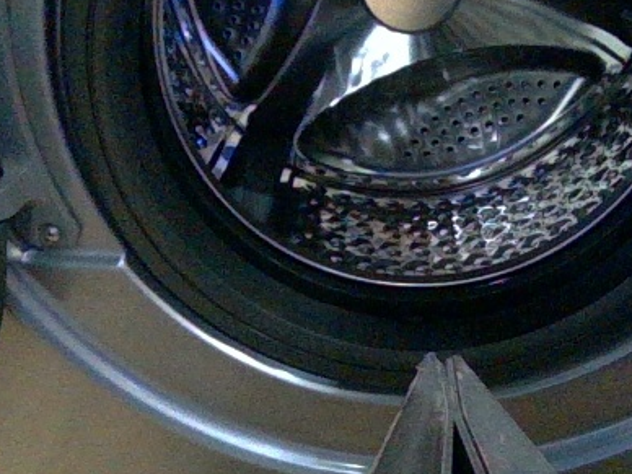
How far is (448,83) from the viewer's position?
2.615ft

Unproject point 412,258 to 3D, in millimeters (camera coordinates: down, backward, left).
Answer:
(25, -747, -113)

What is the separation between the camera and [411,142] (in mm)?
839

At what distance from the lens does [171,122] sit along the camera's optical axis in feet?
1.33

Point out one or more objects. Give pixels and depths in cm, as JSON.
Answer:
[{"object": "drum", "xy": [486, 150], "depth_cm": 83.0}]

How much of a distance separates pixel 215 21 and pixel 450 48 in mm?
280

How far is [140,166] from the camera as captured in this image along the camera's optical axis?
36.0 centimetres

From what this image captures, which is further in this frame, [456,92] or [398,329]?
[456,92]

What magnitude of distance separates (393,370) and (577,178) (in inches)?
16.61

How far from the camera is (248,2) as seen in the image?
30.36 inches

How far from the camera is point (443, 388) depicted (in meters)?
0.09

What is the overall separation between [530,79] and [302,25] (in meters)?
0.28

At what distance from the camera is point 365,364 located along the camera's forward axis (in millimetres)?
421

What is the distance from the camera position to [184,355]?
0.42 metres

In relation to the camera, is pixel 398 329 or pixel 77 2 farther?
pixel 398 329

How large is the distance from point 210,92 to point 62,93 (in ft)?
1.60

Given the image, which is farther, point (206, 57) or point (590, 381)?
point (206, 57)

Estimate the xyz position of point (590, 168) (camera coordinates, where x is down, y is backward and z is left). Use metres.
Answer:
(-0.078, -0.718, -0.313)
